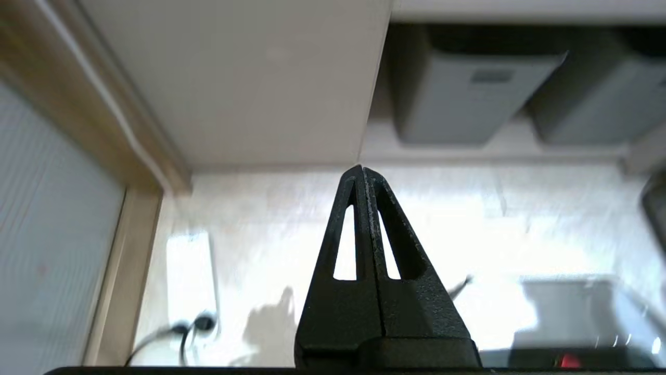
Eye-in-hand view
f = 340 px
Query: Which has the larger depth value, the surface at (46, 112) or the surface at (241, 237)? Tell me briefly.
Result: The surface at (241, 237), it's more distant.
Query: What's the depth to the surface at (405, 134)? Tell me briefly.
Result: 835 mm or so.
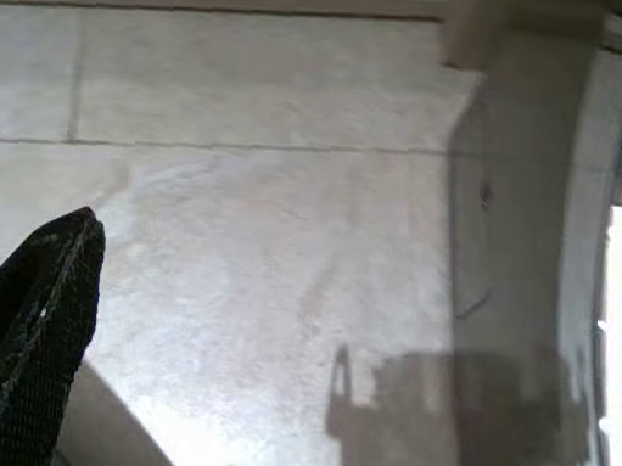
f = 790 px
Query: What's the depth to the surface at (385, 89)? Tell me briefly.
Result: 798 mm or so.
